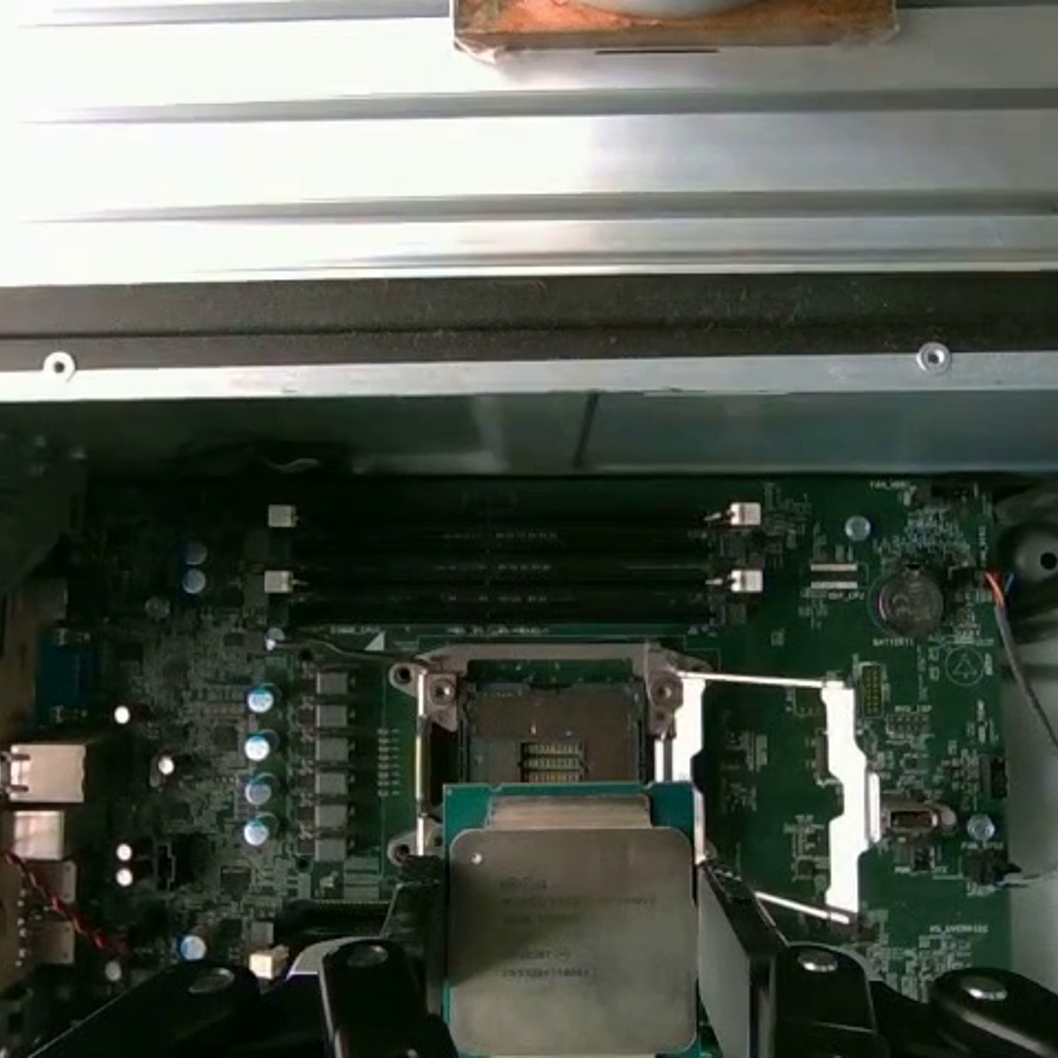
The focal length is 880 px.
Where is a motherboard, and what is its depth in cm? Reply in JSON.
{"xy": [287, 660], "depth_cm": 28.3}
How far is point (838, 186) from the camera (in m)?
0.310
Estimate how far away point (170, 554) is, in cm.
28.7
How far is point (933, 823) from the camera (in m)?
0.260
